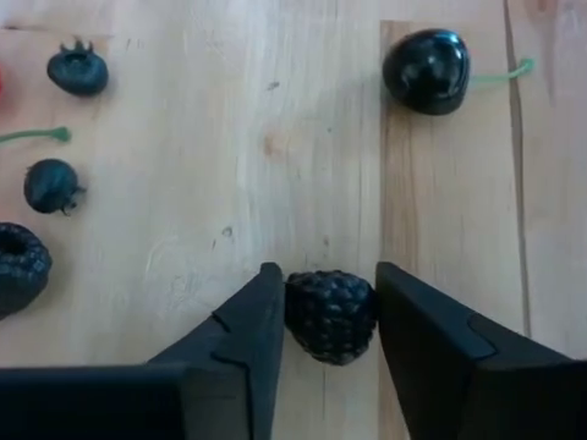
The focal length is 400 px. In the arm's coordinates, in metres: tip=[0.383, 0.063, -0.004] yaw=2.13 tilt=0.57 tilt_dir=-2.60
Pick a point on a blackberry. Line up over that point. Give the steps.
Blackberry: pixel (330, 314)
Going straight down, the gripper lands at: (338, 286)
Offset right in the image ≈ -0.003 m
Offset up in the image ≈ -0.008 m
Image right, in the arm's axes = (cos(yaw), sin(yaw)) = (cos(2.13), sin(2.13)) = (-0.531, 0.848)
Image up, in the arm's axes = (-sin(yaw), cos(yaw)) = (-0.848, -0.531)
Move = offset right × image right + offset up × image up = -0.003 × (-0.531, 0.848) + (-0.008) × (-0.848, -0.531) = (0.008, 0.002) m
Goal = tip + move = (0.383, 0.063) + (0.008, 0.002) = (0.391, 0.065) m
Distance to move = √(0.008² + 0.002²) = 0.008 m
Lined up before moving (within 0.02 m)? 0.008 < 0.02, so yes
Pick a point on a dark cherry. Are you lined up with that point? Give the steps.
Dark cherry: pixel (427, 71)
Going straight down, the gripper lands at: (338, 286)
Offset right in the image ≈ 0.025 m
Offset up in the image ≈ 0.059 m
Image right, in the arm's axes = (cos(yaw), sin(yaw)) = (cos(2.13), sin(2.13)) = (-0.531, 0.848)
Image up, in the arm's axes = (-sin(yaw), cos(yaw)) = (-0.848, -0.531)
Move = offset right × image right + offset up × image up = 0.025 × (-0.531, 0.848) + 0.059 × (-0.848, -0.531) = (-0.063, -0.010) m
Goal = tip + move = (0.383, 0.063) + (-0.063, -0.010) = (0.320, 0.053) m
Distance to move = √((-0.063)² + (-0.010)²) = 0.064 m
Lined up (within 0.02 m)? 0.064 ≥ 0.02, so no
